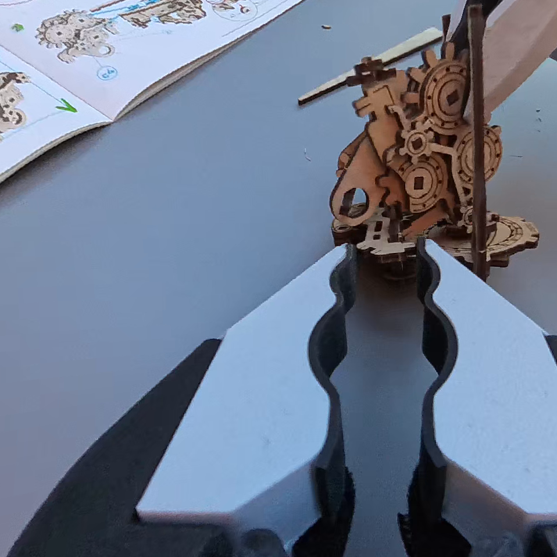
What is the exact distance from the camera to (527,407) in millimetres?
71

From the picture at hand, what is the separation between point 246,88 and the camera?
0.775 ft

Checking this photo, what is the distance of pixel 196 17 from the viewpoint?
10.17 inches

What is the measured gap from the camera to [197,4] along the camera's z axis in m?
0.263

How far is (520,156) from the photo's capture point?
0.217 metres

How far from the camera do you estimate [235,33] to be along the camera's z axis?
0.827 ft

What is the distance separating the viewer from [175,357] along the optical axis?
0.172 meters

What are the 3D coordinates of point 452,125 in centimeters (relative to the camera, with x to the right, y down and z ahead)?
(5.3, -4.7, 13.5)

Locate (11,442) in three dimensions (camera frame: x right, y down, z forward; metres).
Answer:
(-0.076, 0.049, 0.161)

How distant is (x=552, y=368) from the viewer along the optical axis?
77 millimetres

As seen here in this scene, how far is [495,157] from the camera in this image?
5.72 inches

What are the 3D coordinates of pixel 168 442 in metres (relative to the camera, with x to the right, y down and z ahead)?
(-0.016, 0.026, 0.079)
